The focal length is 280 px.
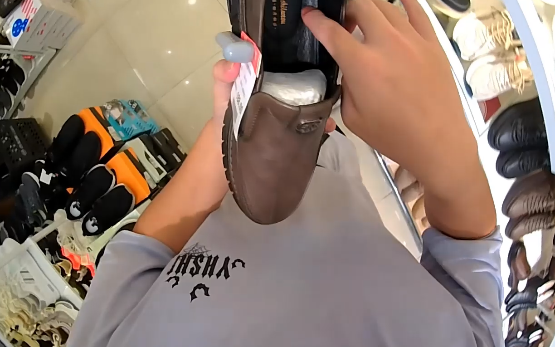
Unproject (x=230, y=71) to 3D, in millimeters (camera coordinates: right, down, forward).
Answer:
(-35, -78, 201)

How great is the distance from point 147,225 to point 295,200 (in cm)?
18.8

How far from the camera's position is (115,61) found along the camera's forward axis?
134.2 centimetres

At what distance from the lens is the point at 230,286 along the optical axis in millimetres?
219

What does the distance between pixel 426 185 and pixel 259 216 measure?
157mm

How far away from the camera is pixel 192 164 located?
30.8 cm

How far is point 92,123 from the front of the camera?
32.85 inches

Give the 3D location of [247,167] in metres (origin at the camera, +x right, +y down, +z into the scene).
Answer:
(-0.025, -0.005, 0.229)

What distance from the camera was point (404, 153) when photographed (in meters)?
0.17

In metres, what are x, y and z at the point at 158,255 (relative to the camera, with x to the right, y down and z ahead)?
(-0.136, 0.098, 0.294)

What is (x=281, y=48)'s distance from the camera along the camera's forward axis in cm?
21.6

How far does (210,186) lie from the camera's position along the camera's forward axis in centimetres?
31.8

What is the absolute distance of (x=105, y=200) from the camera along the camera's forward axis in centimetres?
87.4

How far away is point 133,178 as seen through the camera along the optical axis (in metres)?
0.90
